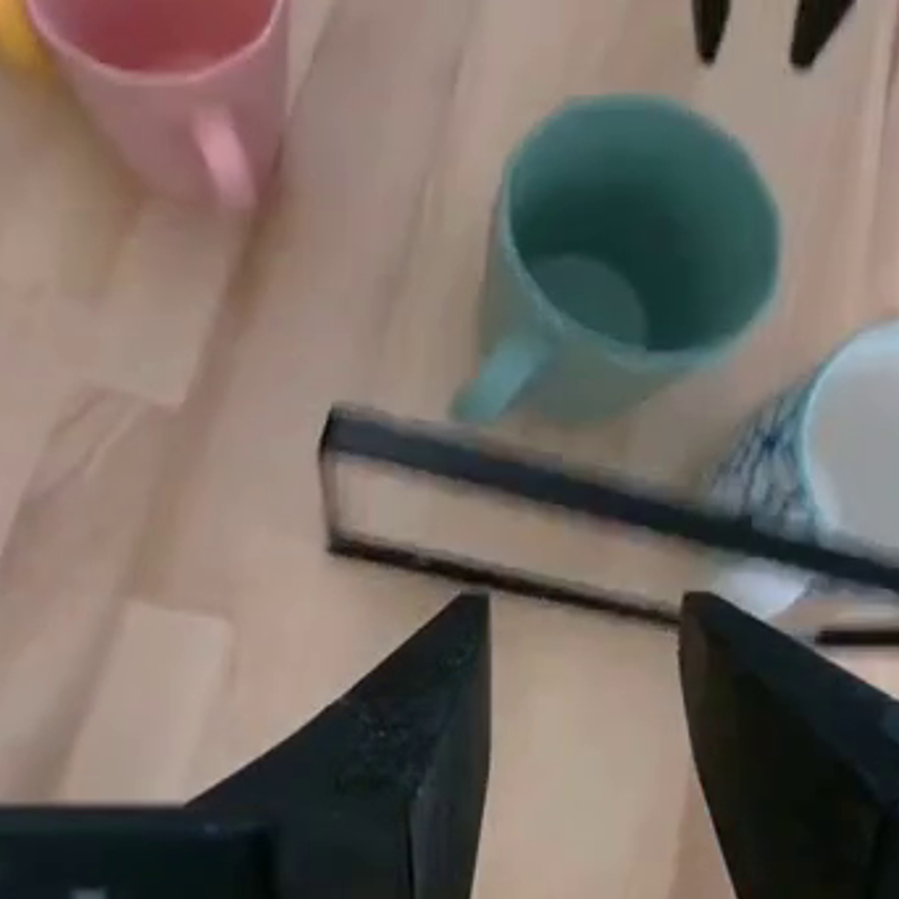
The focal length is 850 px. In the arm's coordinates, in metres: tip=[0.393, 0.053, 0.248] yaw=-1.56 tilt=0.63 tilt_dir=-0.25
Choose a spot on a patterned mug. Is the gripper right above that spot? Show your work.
Patterned mug: pixel (895, 474)
Where the gripper would land: (422, 668)
Error right in the picture ≈ 0.125 m
Error up in the picture ≈ 0.055 m
Picture right, in the arm's axes = (cos(yaw), sin(yaw)) = (cos(-1.56), sin(-1.56)) = (0.011, -1.000)
Picture up, in the arm's axes = (-sin(yaw), cos(yaw)) = (1.000, 0.011)
Move = error right · picture right + error up · picture up = 0.125 · (0.011, -1.000) + 0.055 · (1.000, 0.011) = (0.056, -0.124) m
New position = tip + move = (0.393, 0.053) + (0.056, -0.124) = (0.449, -0.071) m
Distance to move = √(0.056² + (-0.124)²) = 0.136 m
Lined up (within 0.02 m)? 0.136 ≥ 0.02, so no
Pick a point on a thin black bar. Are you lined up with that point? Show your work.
Thin black bar: pixel (703, 537)
Where the gripper would land: (422, 668)
Error right in the picture ≈ 0.048 m
Error up in the picture ≈ 0.026 m
Picture right, in the arm's axes = (cos(yaw), sin(yaw)) = (cos(-1.56), sin(-1.56)) = (0.011, -1.000)
Picture up, in the arm's axes = (-sin(yaw), cos(yaw)) = (1.000, 0.011)
Move = error right · picture right + error up · picture up = 0.048 · (0.011, -1.000) + 0.026 · (1.000, 0.011) = (0.027, -0.048) m
New position = tip + move = (0.393, 0.053) + (0.027, -0.048) = (0.420, 0.005) m
Distance to move = √(0.027² + (-0.048)²) = 0.055 m
Lined up (within 0.02 m)? 0.055 ≥ 0.02, so no
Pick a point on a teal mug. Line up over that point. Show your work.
Teal mug: pixel (632, 251)
Where the gripper would land: (422, 668)
Error right in the picture ≈ 0.079 m
Error up in the picture ≈ 0.174 m
Picture right, in the arm's axes = (cos(yaw), sin(yaw)) = (cos(-1.56), sin(-1.56)) = (0.011, -1.000)
Picture up, in the arm's axes = (-sin(yaw), cos(yaw)) = (1.000, 0.011)
Move = error right · picture right + error up · picture up = 0.079 · (0.011, -1.000) + 0.174 · (1.000, 0.011) = (0.175, -0.077) m
New position = tip + move = (0.393, 0.053) + (0.175, -0.077) = (0.568, -0.024) m
Distance to move = √(0.175² + (-0.077)²) = 0.191 m
Lined up already (within 0.02 m)? 0.191 ≥ 0.02, so no
